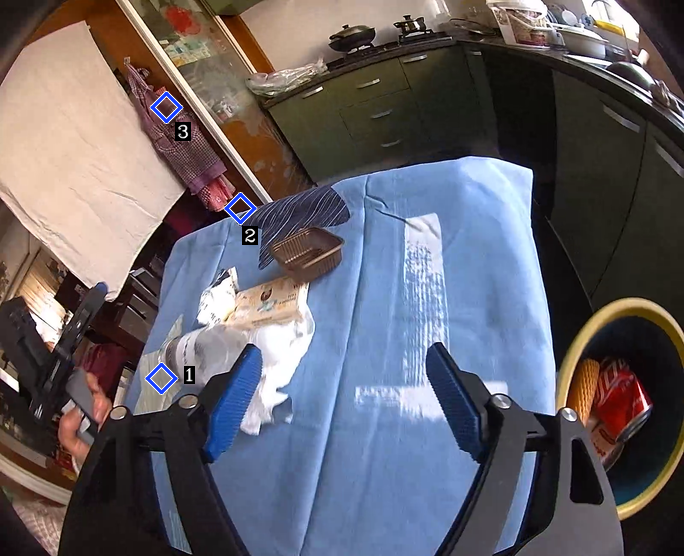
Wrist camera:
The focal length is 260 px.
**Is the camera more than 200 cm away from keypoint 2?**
nope

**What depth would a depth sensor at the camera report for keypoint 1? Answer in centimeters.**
roughly 31.5 cm

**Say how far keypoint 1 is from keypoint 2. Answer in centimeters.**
roughly 124.3 cm

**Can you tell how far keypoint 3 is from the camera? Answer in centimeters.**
roughly 81.7 cm

